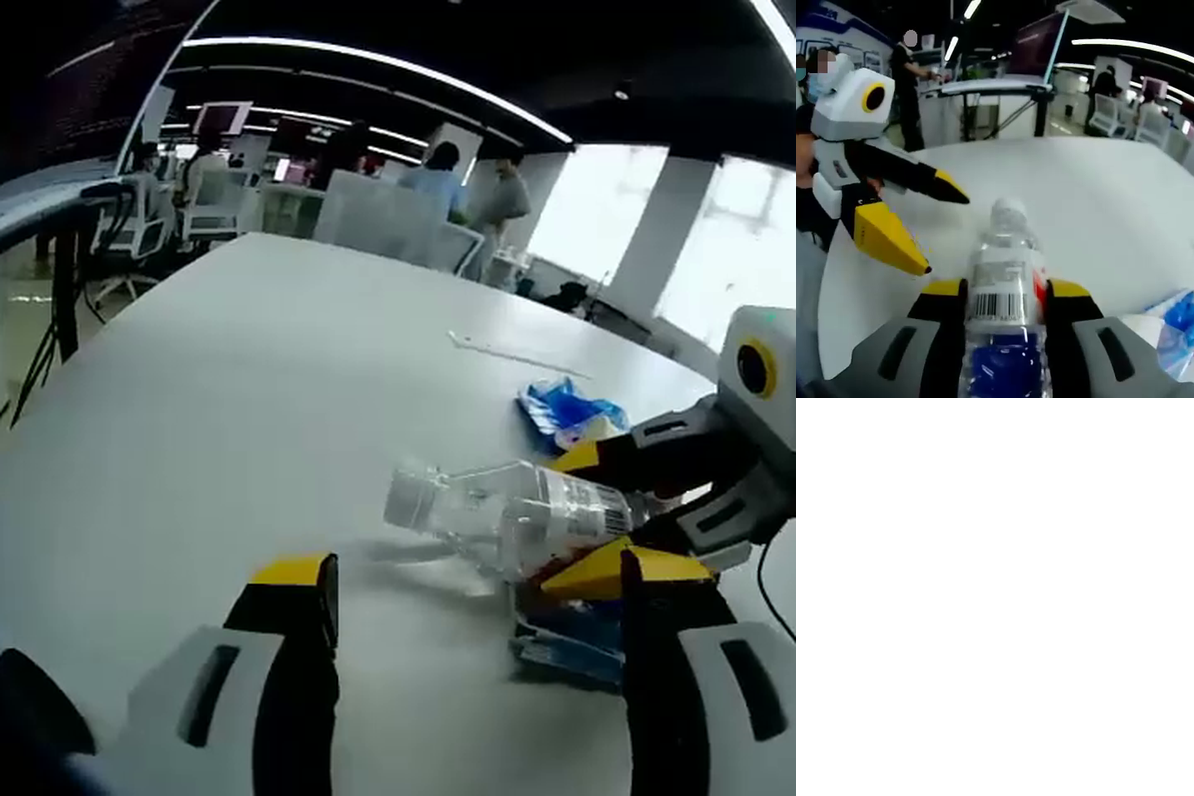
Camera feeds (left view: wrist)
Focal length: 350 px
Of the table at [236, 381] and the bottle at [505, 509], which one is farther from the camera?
the table

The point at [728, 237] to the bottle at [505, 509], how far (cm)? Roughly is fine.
311 cm

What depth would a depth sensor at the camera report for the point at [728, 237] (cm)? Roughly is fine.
157 cm

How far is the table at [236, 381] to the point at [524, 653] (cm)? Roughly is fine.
27 cm

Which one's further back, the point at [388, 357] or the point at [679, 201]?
the point at [679, 201]

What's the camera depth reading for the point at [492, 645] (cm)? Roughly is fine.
13 cm

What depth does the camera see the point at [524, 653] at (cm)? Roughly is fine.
12 cm

